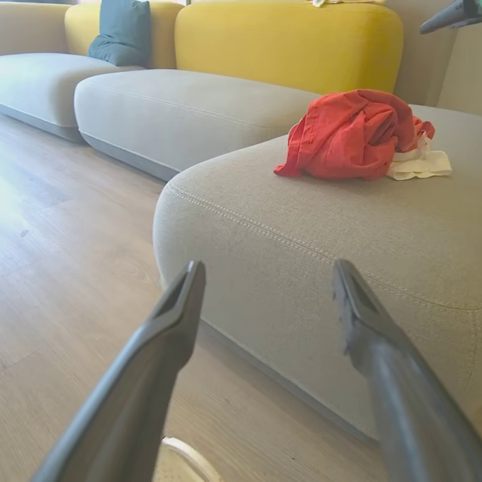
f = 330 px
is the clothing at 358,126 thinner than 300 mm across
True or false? true
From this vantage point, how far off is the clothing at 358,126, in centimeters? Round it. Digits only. 45
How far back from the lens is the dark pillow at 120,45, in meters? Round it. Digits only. 1.69
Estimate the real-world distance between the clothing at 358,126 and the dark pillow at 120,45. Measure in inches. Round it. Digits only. 69
